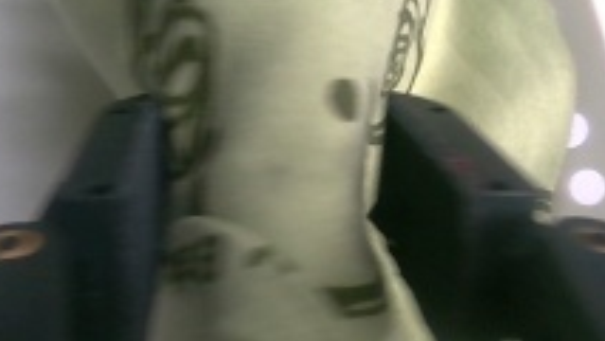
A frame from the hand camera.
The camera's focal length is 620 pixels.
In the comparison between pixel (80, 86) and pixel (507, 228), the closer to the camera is pixel (507, 228).
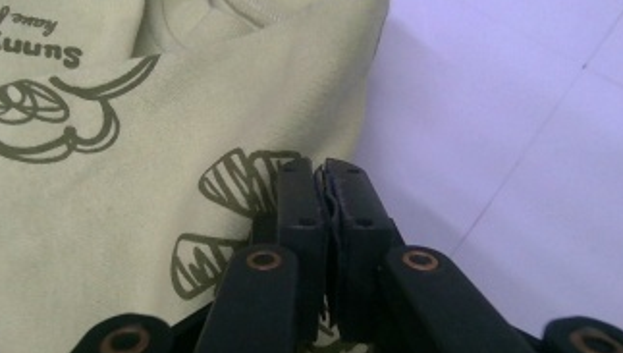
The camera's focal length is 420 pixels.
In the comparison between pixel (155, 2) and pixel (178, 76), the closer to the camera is pixel (178, 76).
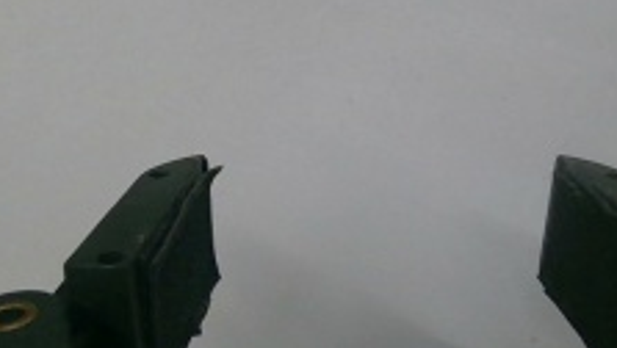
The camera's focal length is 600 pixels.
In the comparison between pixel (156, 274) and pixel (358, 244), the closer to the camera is pixel (156, 274).
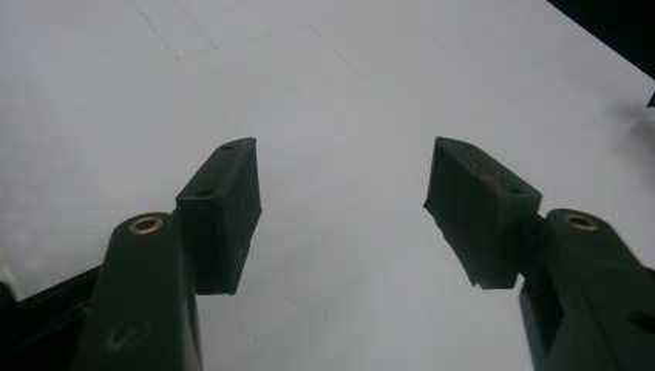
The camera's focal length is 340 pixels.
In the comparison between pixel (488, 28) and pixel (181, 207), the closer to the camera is pixel (181, 207).
